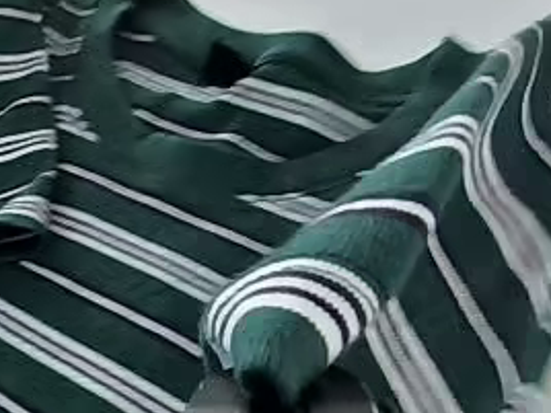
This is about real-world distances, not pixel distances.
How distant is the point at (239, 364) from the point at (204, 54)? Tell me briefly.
18.7 cm or so.
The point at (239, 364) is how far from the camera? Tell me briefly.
7.9 cm or so.
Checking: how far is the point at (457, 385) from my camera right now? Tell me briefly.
Around 12.0 cm.
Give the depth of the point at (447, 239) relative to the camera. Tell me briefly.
Somewhere near 12.6 cm.
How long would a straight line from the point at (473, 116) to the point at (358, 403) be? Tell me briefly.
It's about 9.6 cm.
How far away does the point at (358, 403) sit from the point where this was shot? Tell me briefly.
The camera is 7.3 cm from the point at (358, 403).
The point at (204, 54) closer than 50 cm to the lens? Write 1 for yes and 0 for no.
1
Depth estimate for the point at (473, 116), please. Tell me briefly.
Roughly 15.0 cm from the viewpoint.
